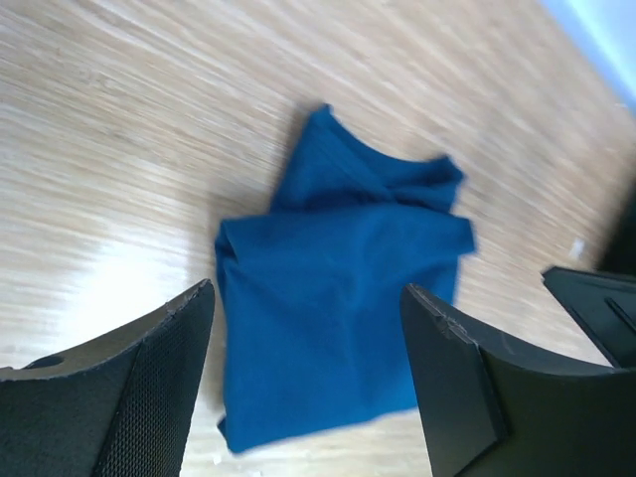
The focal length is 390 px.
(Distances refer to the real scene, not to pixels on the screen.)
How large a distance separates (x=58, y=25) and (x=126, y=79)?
1.51 inches

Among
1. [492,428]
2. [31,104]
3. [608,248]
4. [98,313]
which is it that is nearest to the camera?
[492,428]

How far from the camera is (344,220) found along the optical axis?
0.884 feet

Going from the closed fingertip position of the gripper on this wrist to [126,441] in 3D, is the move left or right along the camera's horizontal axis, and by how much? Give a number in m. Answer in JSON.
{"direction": "left", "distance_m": 0.035}

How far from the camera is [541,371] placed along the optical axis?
0.063m

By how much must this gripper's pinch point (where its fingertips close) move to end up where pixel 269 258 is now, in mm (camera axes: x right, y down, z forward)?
(-28, -7, 97)

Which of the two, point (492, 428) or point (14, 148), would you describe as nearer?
point (492, 428)

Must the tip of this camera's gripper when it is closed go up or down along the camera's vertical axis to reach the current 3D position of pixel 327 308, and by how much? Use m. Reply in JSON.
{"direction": "down", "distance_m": 0.031}

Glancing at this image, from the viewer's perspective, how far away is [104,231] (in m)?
0.234

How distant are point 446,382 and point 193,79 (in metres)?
0.223

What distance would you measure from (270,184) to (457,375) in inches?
8.37

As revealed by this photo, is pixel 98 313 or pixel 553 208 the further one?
pixel 553 208

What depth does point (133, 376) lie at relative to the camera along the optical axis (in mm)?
80

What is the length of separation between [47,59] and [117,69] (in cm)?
3.3

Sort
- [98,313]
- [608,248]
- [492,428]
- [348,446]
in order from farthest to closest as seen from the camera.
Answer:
[608,248], [348,446], [98,313], [492,428]

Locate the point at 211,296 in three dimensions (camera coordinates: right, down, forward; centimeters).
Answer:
(-4.0, 2.1, 14.3)

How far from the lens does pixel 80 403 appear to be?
0.062 metres

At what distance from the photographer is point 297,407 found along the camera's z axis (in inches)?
10.97

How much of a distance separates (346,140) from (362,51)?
6.8 centimetres

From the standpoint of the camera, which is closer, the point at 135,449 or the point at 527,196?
the point at 135,449

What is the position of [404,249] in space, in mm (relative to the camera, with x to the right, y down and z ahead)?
(68, 7, 310)

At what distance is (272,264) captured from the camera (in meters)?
0.249

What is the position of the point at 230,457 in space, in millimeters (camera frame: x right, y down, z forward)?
(-73, 178, 318)

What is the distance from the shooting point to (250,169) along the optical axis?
0.270 m

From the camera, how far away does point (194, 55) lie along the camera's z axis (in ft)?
0.774

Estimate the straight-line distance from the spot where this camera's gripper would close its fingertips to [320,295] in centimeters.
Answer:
13.1
